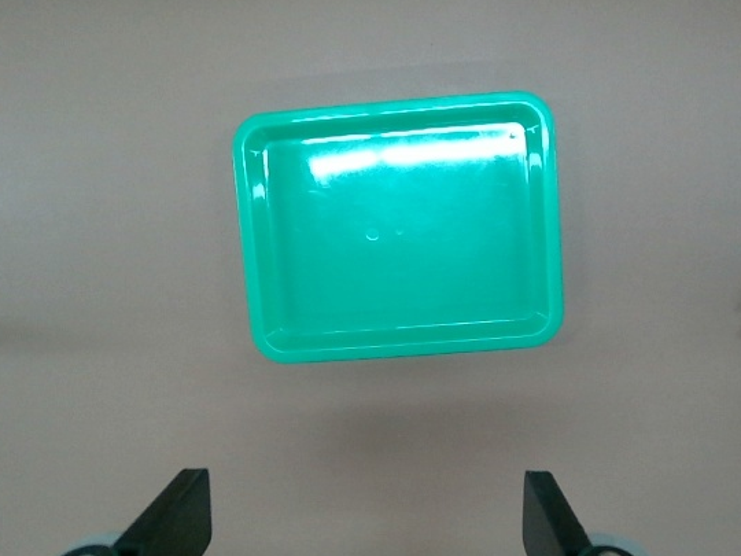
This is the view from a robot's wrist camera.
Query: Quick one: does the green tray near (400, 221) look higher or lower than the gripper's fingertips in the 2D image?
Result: In the 2D image, the green tray near (400, 221) appears higher than the gripper's fingertips.
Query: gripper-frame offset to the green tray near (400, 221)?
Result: To get to the green tray: 0.7 centimeters to the right, 9.1 centimeters up and 42.5 centimeters forward.
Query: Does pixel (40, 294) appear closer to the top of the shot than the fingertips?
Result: Yes.
